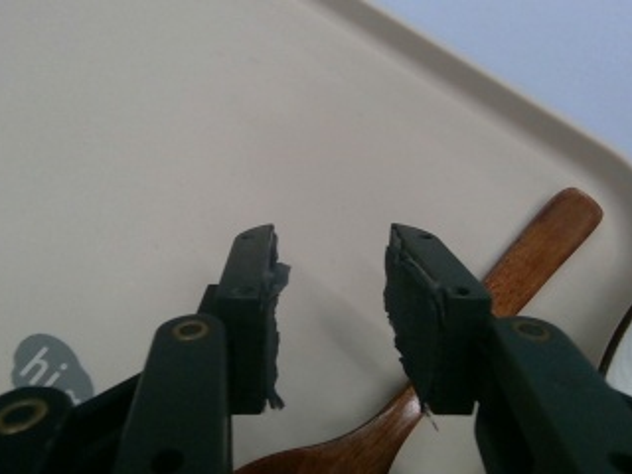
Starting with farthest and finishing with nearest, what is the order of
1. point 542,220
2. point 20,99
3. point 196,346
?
point 20,99
point 542,220
point 196,346

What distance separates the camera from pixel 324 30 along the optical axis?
0.19 m

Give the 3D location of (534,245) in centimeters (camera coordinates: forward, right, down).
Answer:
(14.3, 7.1, 0.3)

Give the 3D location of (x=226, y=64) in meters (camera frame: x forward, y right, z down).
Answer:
(0.179, -0.038, -0.073)

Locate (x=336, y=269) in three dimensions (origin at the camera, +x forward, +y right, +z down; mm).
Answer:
(143, 7, 11)

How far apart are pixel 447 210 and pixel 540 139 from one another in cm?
4.8

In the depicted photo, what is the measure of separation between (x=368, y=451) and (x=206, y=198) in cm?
9.6

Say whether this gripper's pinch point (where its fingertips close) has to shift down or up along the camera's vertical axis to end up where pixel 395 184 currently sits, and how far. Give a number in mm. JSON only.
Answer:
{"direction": "up", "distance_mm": 25}

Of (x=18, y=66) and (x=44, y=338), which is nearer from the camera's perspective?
(x=44, y=338)

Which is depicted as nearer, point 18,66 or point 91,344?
point 91,344

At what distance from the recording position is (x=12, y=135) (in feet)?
0.53

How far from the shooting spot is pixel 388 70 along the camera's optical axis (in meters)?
0.18

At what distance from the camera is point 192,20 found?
0.621ft

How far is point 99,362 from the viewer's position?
0.13m

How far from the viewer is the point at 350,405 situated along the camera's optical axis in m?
0.12

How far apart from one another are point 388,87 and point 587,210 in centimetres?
8.5

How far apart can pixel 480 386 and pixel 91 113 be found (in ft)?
0.55

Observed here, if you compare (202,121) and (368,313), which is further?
(202,121)

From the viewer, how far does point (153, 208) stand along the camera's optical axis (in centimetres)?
15.0

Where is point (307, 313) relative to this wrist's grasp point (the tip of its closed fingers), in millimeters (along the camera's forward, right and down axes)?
(24, -6, 18)

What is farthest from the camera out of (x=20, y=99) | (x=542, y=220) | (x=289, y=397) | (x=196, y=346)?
(x=20, y=99)

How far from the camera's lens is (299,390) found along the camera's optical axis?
0.13 m

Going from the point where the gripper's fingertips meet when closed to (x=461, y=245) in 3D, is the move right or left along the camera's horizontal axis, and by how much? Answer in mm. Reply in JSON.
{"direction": "right", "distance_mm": 46}

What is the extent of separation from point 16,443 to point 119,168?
0.408 feet

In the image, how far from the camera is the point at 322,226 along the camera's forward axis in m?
0.15

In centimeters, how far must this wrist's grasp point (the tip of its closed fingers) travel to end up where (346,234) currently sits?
3.7

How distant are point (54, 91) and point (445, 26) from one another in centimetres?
17.2
